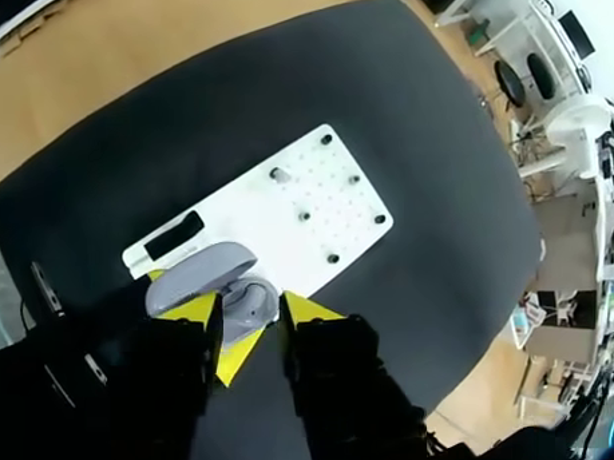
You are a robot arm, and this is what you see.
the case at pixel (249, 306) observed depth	0.110 m
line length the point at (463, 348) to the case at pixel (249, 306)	0.463 m
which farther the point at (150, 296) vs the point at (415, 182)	The point at (415, 182)
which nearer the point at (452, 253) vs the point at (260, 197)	The point at (260, 197)
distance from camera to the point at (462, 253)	0.412 m
